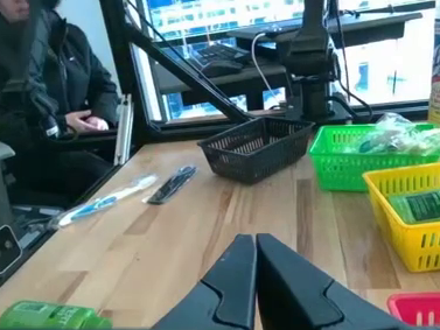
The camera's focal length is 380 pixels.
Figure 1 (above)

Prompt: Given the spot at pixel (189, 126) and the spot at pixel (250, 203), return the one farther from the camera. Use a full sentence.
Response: Out of the spot at pixel (189, 126) and the spot at pixel (250, 203), the one further from the camera is the spot at pixel (189, 126).

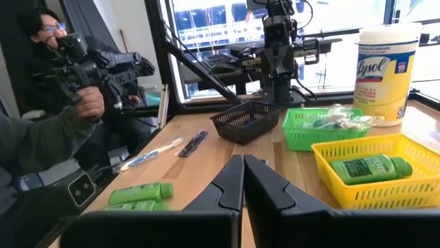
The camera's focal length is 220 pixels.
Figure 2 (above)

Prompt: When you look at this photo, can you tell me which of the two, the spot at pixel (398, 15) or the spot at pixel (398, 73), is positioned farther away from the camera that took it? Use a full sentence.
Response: In terms of distance to the camera, between the spot at pixel (398, 15) and the spot at pixel (398, 73) the larger belongs to the spot at pixel (398, 15).

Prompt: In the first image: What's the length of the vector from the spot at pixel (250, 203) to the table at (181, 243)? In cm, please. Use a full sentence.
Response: The direct distance between the spot at pixel (250, 203) and the table at (181, 243) works out to 11.4 centimetres.

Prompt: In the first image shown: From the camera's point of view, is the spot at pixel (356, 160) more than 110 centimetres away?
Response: No.

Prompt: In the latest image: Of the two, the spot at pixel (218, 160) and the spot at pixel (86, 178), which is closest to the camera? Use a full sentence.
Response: From the camera's viewpoint, the closer of the spot at pixel (218, 160) and the spot at pixel (86, 178) is the spot at pixel (86, 178).

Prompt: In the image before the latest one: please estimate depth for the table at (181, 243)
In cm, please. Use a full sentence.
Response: The camera is separated from the table at (181, 243) by 44.1 centimetres.

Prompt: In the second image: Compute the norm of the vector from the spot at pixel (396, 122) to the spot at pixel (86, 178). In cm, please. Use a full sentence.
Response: The distance from the spot at pixel (396, 122) to the spot at pixel (86, 178) is 64.0 centimetres.

